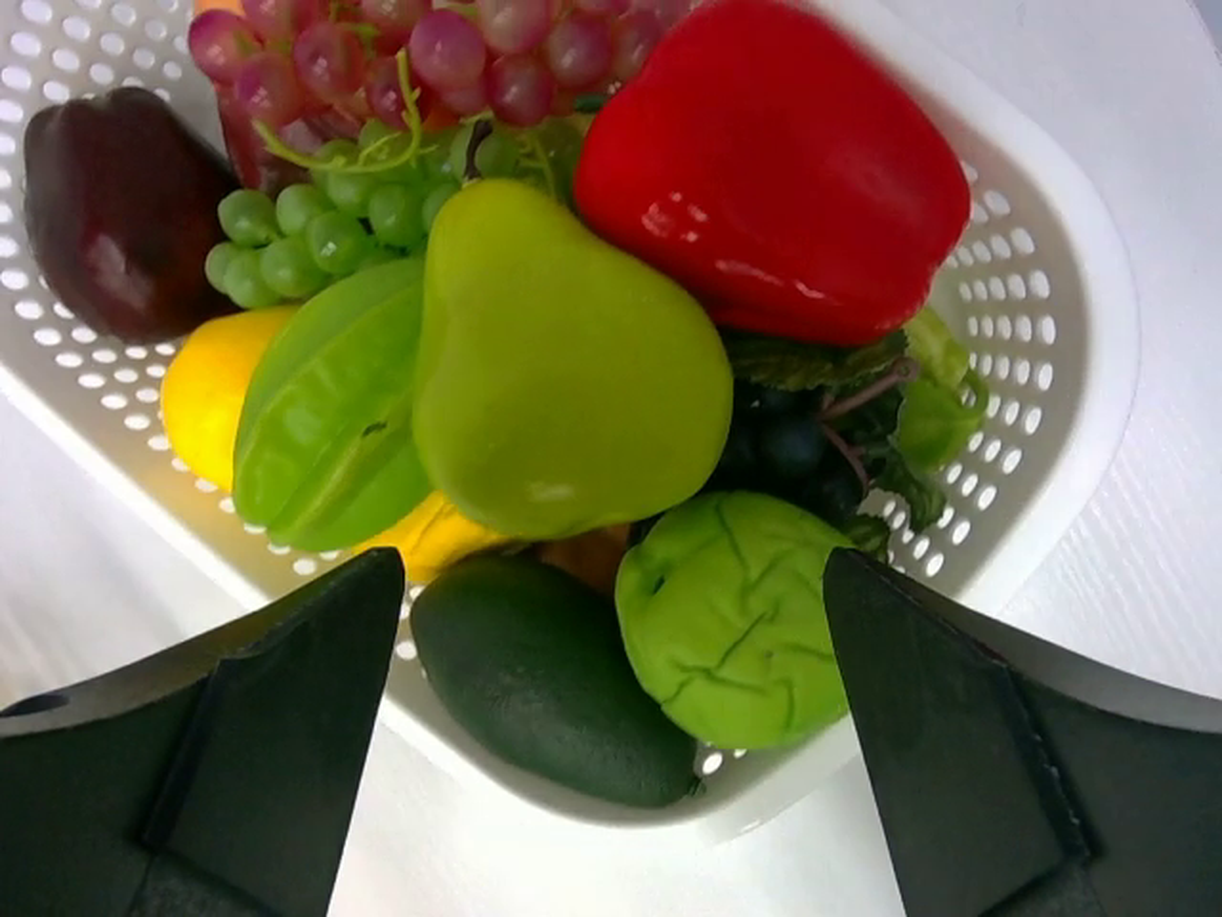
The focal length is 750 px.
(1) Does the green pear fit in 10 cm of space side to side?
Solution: Yes
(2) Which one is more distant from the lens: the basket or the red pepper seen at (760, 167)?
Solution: The basket
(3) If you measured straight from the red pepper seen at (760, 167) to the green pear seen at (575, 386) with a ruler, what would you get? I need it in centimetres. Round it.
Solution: 7 cm
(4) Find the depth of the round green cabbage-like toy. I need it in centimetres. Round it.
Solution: 18 cm
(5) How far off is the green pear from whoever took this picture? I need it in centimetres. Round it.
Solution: 16 cm
